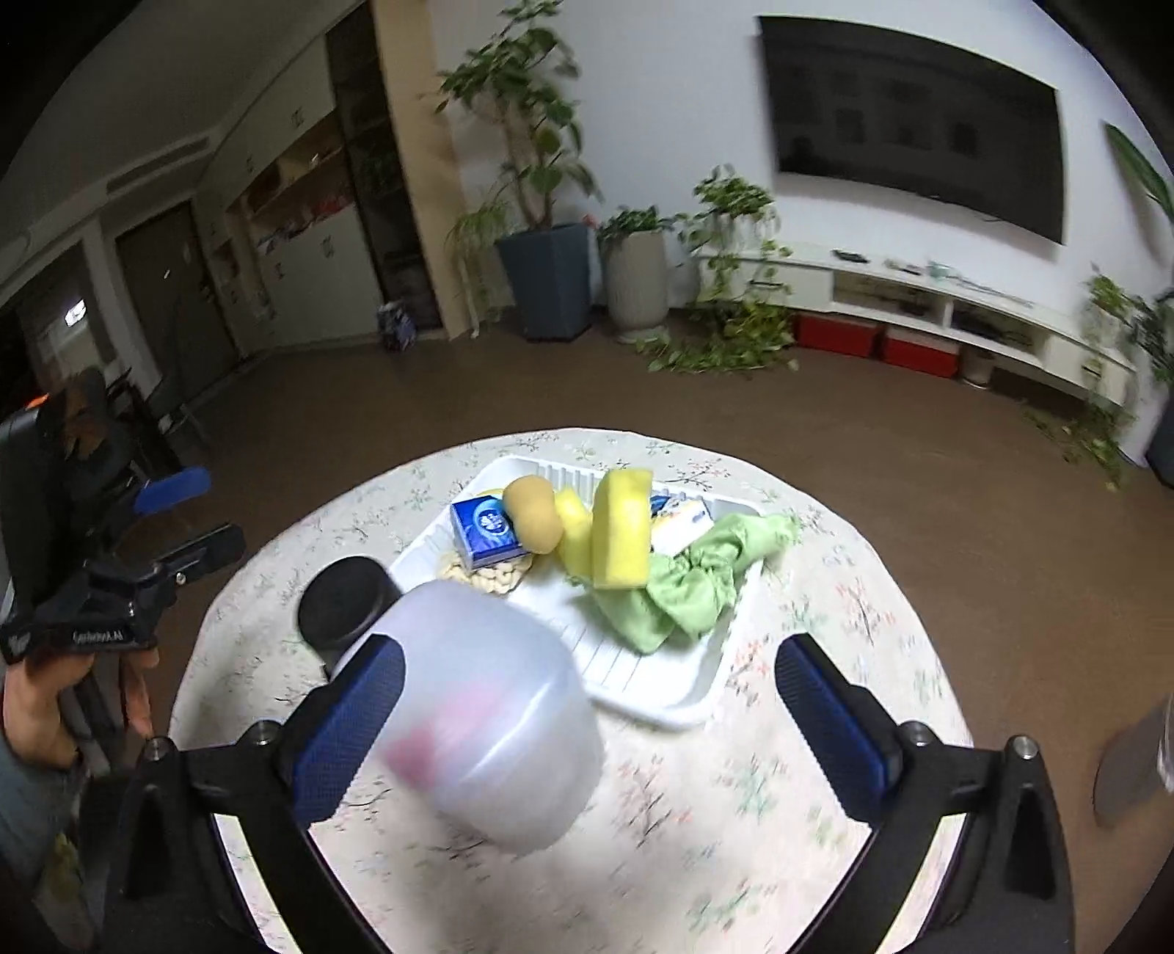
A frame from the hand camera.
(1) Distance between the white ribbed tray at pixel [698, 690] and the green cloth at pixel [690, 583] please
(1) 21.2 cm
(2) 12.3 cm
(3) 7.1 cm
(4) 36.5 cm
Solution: 3
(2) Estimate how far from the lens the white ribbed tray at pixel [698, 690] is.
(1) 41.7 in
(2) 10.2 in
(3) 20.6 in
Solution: 2
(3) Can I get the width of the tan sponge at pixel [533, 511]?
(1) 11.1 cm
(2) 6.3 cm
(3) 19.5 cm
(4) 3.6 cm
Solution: 4
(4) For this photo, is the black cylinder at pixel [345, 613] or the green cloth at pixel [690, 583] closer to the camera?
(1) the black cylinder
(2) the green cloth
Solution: 1
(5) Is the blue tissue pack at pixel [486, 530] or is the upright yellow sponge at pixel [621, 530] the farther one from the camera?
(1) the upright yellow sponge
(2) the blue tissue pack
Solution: 2
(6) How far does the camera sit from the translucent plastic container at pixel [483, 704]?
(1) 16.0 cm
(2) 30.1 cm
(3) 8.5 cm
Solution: 1
